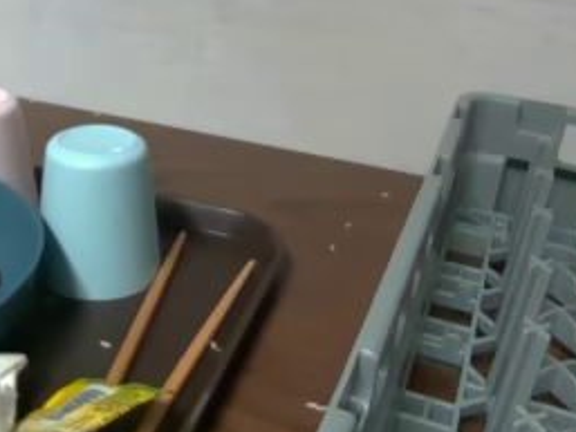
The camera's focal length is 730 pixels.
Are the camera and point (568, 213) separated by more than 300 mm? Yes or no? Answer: Yes
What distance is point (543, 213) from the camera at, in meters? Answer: 0.377 m
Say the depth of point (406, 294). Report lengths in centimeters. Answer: 29.2 cm
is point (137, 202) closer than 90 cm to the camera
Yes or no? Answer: Yes
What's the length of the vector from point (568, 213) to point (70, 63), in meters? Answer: 0.445 m
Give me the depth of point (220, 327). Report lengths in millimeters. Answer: 395 mm
